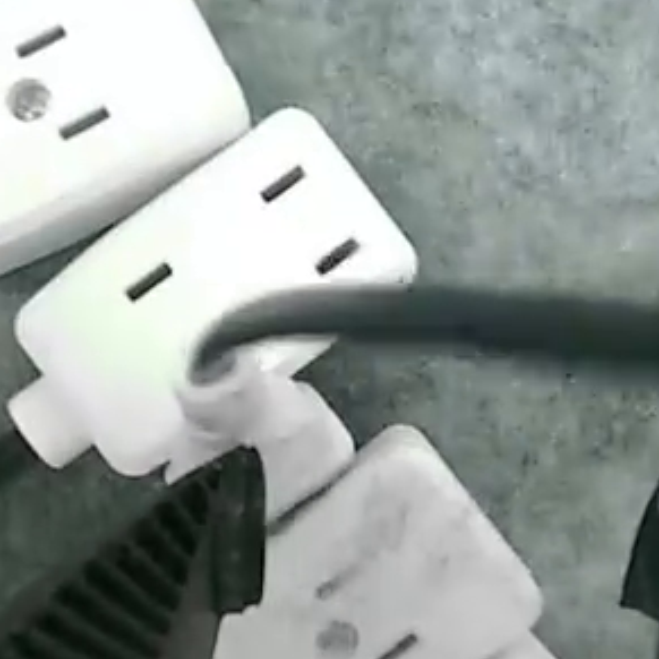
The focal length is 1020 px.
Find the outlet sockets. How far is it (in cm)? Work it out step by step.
Location: (207, 286)
Edge pixels: (36, 449), (356, 175)
Size in pixels = √((356 − 36)² + (449 − 175)²) = 421 px
True size ≈ 5.6 cm
Distance = focal length × true size ÷ size in pixels = 1020 × 5.6 ÷ 421 = 13.6 cm
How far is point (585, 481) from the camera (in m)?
0.16
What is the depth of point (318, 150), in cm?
13.5
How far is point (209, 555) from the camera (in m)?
0.11
